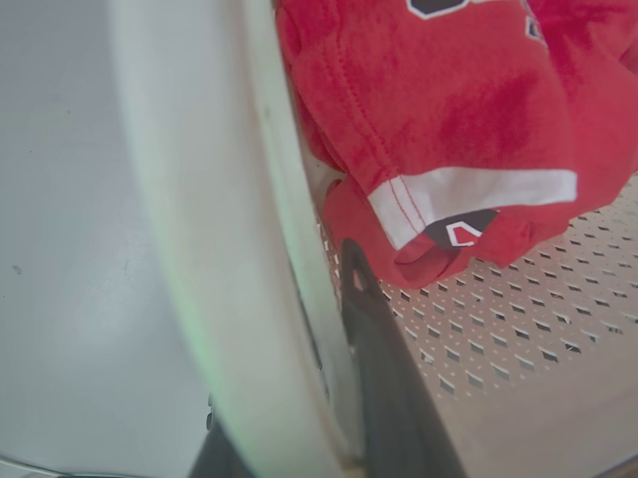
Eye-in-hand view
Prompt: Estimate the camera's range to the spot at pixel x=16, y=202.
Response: The depth of the spot at pixel x=16, y=202 is 42.7 centimetres.

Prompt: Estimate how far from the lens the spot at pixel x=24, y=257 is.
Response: The range from the camera to the spot at pixel x=24, y=257 is 45.0 centimetres.

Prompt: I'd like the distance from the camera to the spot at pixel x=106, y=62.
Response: The spot at pixel x=106, y=62 sits 39.2 centimetres from the camera.

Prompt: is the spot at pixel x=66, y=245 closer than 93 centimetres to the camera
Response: Yes.

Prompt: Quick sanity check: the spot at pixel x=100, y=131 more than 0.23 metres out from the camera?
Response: Yes.

